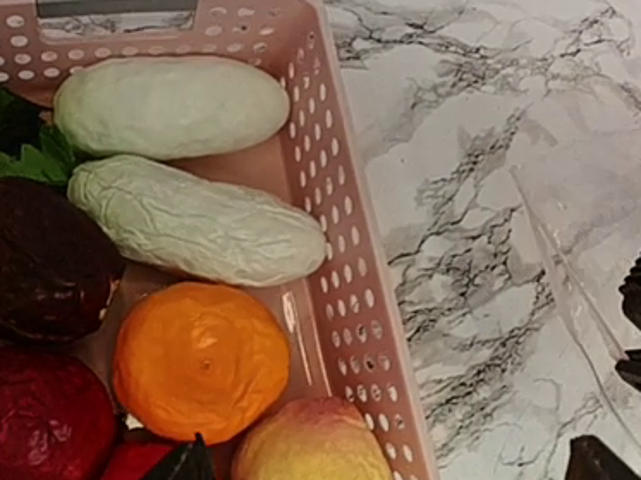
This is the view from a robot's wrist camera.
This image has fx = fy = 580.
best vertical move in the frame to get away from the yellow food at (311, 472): up
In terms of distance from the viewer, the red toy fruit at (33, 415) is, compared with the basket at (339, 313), closer.
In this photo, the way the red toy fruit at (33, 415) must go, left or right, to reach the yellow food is right.
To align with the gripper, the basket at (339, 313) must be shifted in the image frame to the right.
